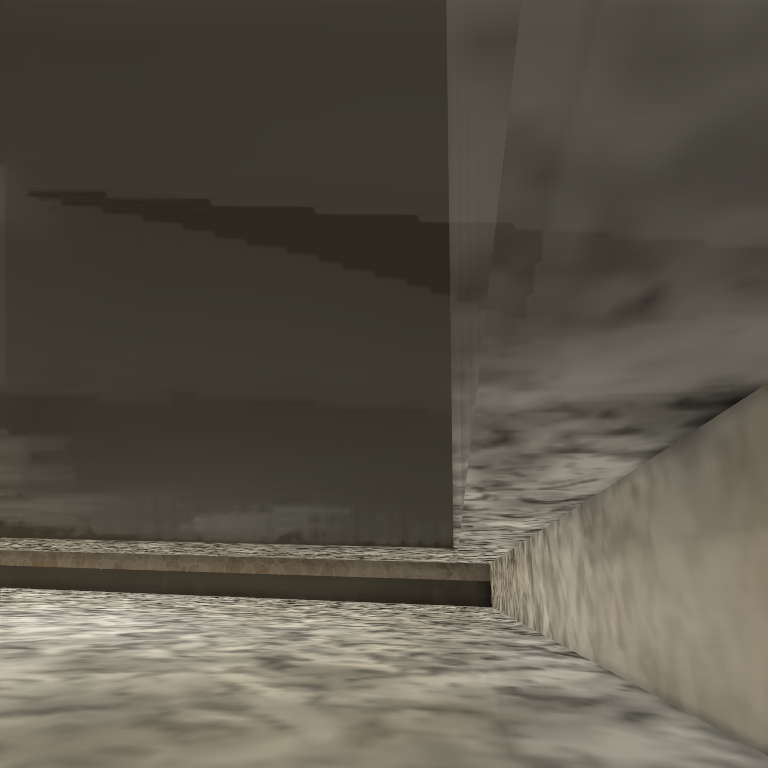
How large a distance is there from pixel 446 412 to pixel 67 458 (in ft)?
0.711

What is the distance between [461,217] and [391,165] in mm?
16

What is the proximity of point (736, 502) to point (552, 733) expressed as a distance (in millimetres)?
98

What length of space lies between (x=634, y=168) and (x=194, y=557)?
146.8cm

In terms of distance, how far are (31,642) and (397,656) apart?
0.250m

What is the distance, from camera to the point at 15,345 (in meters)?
0.130

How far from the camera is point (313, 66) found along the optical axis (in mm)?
57

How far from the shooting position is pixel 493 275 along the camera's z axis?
0.094 metres

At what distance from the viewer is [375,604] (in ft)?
3.618

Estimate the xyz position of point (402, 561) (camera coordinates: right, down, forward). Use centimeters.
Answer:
(4.9, 47.0, 123.9)

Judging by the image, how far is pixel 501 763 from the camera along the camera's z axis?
0.128 m

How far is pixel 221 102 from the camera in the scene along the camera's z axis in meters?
0.062

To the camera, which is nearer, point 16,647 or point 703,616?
point 703,616

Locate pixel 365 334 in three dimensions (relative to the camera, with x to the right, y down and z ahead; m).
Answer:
(-0.005, -0.013, 0.118)

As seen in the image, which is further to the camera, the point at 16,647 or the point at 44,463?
the point at 16,647

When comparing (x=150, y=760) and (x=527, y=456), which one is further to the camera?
(x=527, y=456)

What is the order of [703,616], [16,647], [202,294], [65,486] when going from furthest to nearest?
[65,486]
[16,647]
[703,616]
[202,294]

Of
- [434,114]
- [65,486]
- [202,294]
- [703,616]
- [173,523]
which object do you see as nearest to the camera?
[434,114]

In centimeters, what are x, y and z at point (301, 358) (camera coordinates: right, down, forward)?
(-2.3, -0.7, 13.2)

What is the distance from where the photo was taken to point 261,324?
0.379ft

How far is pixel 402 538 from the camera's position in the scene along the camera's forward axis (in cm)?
63.4

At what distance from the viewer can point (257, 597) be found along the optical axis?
1253 millimetres

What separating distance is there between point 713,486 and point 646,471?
0.058 m
